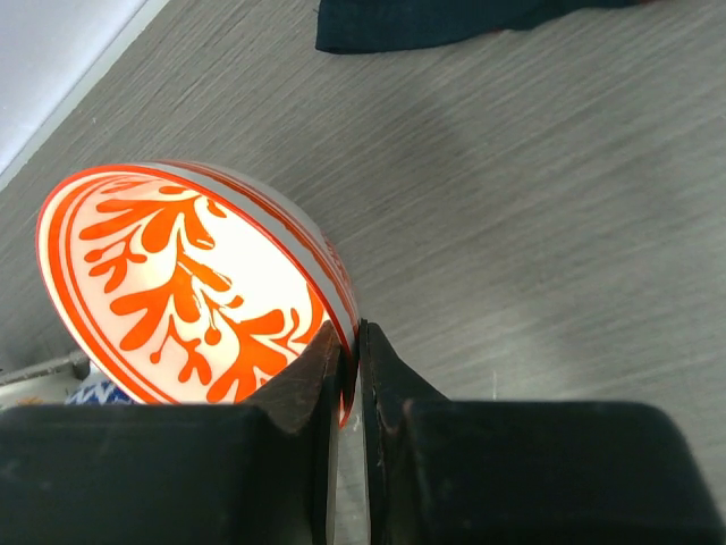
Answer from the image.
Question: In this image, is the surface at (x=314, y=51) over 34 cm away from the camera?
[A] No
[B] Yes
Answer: [A] No

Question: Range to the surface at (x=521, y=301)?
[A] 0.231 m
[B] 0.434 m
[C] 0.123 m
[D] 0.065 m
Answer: [A] 0.231 m

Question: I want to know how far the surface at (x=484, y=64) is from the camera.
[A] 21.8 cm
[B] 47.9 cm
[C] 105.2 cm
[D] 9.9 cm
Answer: [A] 21.8 cm

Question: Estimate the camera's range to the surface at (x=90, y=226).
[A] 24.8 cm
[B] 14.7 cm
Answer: [B] 14.7 cm

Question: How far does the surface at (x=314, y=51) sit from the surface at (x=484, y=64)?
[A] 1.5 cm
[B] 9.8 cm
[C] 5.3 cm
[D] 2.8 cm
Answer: [B] 9.8 cm

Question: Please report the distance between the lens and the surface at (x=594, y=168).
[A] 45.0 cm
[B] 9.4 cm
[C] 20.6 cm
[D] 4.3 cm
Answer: [C] 20.6 cm

